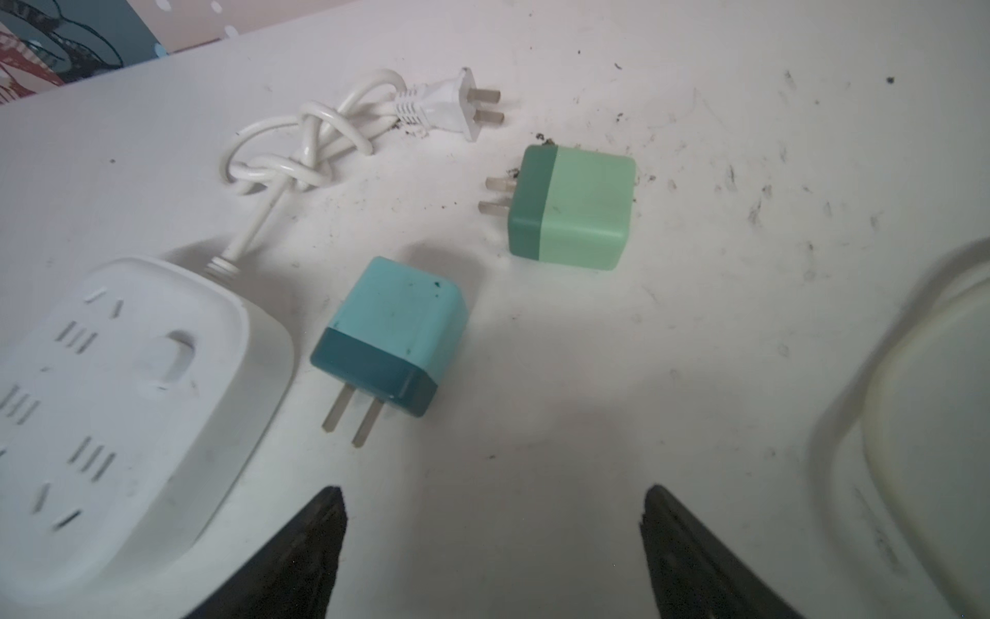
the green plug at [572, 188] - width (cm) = 4.5
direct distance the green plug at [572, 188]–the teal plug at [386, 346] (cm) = 8.9
